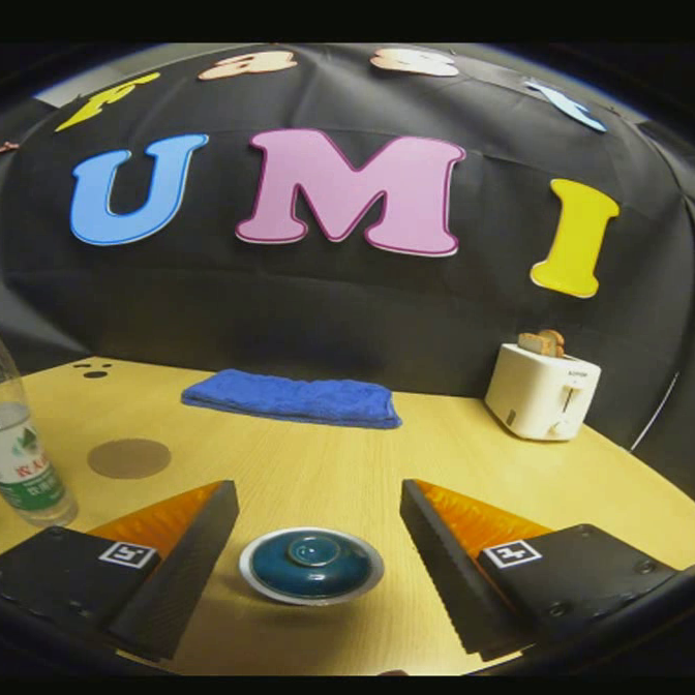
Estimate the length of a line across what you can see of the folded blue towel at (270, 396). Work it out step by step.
Physical size ~ 35.7 cm
Opposite edges: (185, 388), (394, 408)
Size in pixels = sqrt((394 - 185)**2 + (408 - 388)**2) = 210 px
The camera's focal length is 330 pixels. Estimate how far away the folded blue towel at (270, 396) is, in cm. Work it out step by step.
Depth = focal length * physical size / size in pixels = 330 * 35.7 / 210 = 56.1 cm
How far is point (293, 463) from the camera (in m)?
0.38
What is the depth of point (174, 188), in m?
0.52
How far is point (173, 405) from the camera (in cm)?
51.0
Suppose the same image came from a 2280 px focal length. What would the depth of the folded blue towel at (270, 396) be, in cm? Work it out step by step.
Depth = focal length * physical size / size in pixels = 2280 * 35.7 / 210 = 387.6 cm
